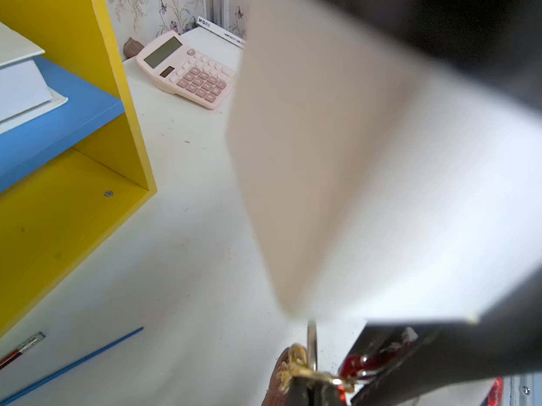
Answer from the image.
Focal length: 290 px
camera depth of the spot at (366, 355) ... 3.7 in
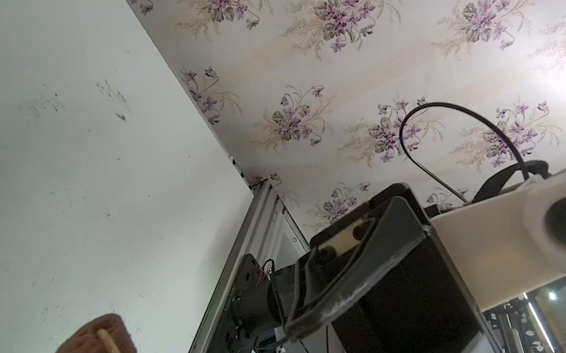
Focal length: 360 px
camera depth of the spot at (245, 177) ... 31.6 in
